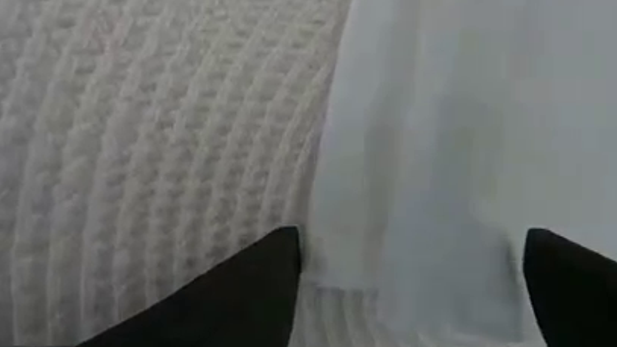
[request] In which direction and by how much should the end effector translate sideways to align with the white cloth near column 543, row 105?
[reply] 42 mm to the right.
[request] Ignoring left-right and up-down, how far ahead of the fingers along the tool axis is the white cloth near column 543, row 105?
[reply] 47 mm.
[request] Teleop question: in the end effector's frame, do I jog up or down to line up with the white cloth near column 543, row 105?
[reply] Up.
